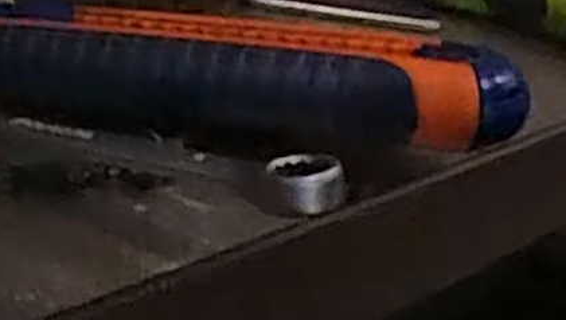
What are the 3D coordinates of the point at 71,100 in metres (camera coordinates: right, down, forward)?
(-0.046, -0.013, 0.225)

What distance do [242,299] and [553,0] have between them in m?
0.198

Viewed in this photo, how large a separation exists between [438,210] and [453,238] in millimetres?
11

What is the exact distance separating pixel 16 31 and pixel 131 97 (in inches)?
1.14

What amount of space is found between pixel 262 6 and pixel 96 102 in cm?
10.2

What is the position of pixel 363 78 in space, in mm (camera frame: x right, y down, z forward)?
(17, -17, 212)

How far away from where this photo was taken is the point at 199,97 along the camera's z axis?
0.219 metres

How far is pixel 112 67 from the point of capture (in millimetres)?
222

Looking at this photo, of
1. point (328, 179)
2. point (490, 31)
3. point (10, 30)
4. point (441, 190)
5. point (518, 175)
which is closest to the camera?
point (328, 179)

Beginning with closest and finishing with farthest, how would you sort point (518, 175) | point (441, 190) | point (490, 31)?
1. point (441, 190)
2. point (518, 175)
3. point (490, 31)

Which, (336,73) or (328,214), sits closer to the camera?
(328,214)

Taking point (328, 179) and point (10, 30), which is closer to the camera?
point (328, 179)

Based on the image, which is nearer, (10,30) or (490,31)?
(10,30)

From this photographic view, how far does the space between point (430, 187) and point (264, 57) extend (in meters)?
0.053

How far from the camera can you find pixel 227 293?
15.2 centimetres

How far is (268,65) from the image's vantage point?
216 mm

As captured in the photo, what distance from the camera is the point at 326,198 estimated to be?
0.531 feet

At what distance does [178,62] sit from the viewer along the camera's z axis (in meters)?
0.220

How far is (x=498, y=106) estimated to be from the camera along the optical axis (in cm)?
21.2

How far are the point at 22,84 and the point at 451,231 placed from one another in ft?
0.326

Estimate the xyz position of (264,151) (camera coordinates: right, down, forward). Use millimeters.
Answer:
(-4, -2, 218)

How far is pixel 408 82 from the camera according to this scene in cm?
21.1

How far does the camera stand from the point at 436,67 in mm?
211
